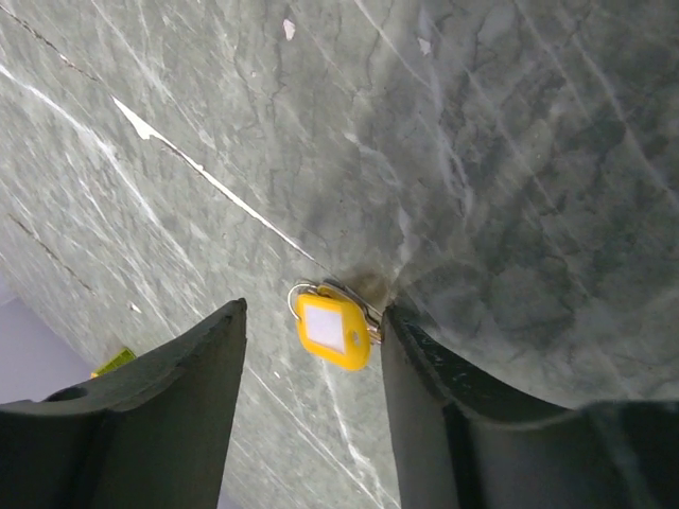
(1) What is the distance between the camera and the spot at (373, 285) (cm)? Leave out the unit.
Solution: 14.9
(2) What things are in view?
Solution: A yellow key tag with a metal ring and keys, a small yellow-green object, two dark gripper fingers and a grey surface.
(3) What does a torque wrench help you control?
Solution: how tightly a bolt is turned
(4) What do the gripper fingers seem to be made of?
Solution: They seem to be made of black plastic or rubber.
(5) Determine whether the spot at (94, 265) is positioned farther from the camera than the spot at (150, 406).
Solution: yes
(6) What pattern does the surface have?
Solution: grey marble-like veining
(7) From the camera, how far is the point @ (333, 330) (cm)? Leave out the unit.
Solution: 15.2
